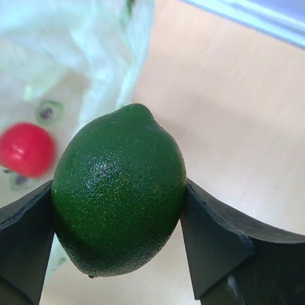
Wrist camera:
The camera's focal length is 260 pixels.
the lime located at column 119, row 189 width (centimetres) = 7.3
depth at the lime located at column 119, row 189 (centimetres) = 11.1
